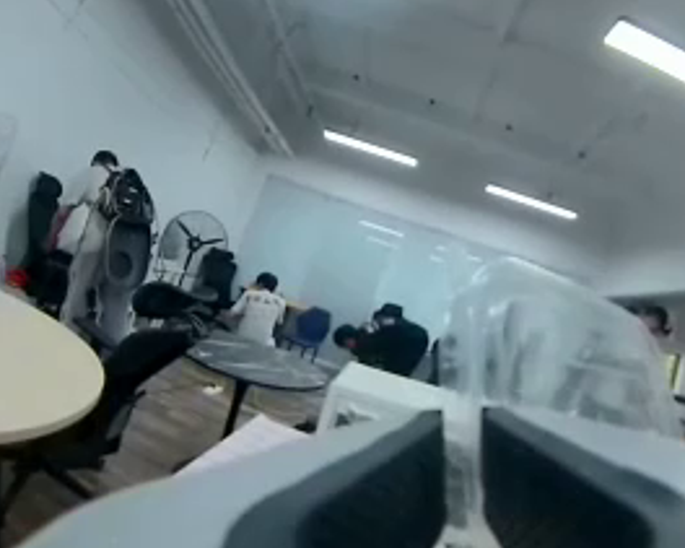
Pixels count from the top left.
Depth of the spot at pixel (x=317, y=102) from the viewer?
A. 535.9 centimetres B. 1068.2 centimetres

A.

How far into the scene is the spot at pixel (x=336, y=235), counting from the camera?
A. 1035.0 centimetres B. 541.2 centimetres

B.

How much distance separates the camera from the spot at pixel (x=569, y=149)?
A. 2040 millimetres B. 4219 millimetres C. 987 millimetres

B.

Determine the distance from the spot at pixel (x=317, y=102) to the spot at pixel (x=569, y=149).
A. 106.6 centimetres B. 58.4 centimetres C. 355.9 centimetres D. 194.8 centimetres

C.

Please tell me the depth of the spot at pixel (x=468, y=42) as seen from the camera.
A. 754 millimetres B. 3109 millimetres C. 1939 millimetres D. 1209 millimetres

B.

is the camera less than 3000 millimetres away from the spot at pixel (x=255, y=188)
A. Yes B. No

B.

